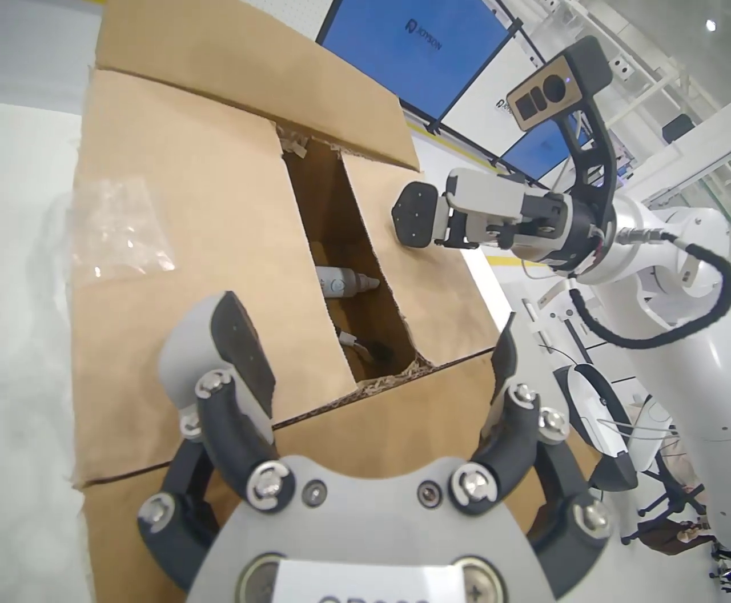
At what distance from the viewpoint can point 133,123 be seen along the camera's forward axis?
146mm

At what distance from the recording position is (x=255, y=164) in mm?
188

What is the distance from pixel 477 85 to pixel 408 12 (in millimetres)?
1105

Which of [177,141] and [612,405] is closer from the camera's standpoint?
[177,141]

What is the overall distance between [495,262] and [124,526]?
2590 millimetres

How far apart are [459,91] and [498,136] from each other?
106.3cm

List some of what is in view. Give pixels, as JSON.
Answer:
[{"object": "bottle", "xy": [342, 281]}]

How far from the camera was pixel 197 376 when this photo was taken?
0.075 metres

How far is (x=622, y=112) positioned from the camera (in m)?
4.235

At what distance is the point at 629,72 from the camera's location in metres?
3.839

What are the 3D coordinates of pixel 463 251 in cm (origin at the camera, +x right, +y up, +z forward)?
(22.3, 12.3, 66.5)

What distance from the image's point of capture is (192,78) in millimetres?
184

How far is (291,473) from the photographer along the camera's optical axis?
0.201 ft

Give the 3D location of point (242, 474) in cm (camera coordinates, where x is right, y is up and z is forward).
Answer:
(-3.0, -4.0, 6.0)

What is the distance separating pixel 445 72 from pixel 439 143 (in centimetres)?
63.4

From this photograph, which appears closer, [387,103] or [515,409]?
[515,409]

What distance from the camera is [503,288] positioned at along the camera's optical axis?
7.318 ft

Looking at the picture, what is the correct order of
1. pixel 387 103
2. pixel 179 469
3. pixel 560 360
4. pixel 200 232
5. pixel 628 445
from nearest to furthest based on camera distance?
pixel 179 469
pixel 200 232
pixel 387 103
pixel 628 445
pixel 560 360
